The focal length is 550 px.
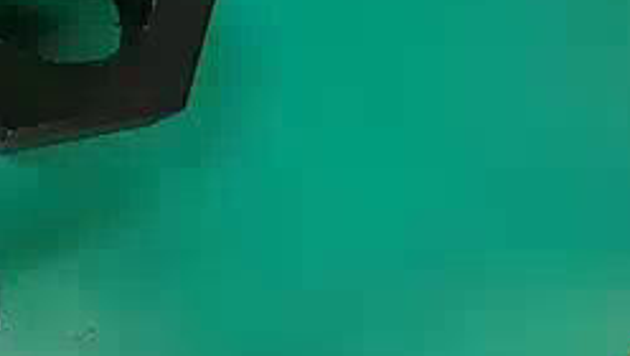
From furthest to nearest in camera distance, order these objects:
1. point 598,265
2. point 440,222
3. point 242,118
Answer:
point 598,265
point 440,222
point 242,118

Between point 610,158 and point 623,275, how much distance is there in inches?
3.43

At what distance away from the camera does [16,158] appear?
7.83 inches

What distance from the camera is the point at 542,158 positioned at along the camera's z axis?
0.338 meters

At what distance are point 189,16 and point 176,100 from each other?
1.10 inches

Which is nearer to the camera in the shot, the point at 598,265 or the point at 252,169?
the point at 252,169

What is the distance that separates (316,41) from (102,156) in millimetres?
107

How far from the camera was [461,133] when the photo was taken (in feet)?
0.995

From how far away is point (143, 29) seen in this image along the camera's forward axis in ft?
0.584

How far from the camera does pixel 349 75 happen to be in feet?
0.879

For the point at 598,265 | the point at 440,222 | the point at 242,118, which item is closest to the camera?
the point at 242,118

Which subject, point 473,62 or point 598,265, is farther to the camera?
point 598,265

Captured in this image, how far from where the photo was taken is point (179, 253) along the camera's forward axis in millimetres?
224

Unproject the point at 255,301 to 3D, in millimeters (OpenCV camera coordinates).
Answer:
(-25, 53, 238)

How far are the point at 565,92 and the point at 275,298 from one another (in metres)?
0.242

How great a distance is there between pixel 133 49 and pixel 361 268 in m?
0.145

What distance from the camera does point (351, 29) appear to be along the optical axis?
27.0cm

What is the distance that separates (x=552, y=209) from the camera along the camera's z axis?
34.1 centimetres

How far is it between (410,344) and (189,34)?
185 millimetres

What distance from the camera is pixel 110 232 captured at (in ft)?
0.696

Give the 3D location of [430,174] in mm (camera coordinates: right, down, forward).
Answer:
(62, -2, 290)

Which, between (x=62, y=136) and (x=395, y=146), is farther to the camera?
(x=395, y=146)

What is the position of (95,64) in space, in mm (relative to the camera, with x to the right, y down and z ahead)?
(-64, -33, 170)
